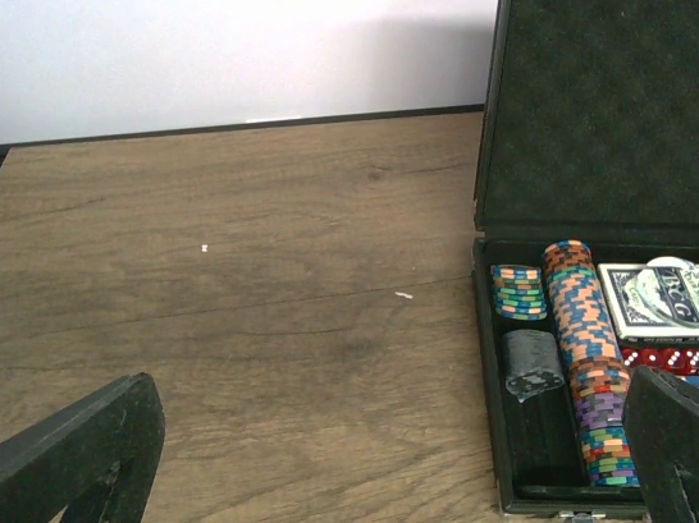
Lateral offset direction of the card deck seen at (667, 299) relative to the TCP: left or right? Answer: Right, I think.
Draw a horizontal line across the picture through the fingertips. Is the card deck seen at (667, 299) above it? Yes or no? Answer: Yes.
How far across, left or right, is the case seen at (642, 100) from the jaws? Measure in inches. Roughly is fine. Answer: Roughly 7 inches right for the case seen at (642, 100).
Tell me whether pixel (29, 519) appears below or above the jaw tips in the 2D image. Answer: Pixel (29, 519) appears below the jaw tips in the 2D image.
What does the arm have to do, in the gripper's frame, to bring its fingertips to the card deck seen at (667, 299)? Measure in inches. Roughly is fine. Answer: Using the gripper's own axes, the move from the fingertips to the card deck seen at (667, 299) is 8 inches right, 6 inches down and 10 inches forward.
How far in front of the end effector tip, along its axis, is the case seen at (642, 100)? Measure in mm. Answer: Estimated 306 millimeters.
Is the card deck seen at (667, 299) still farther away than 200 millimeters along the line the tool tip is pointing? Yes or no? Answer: Yes
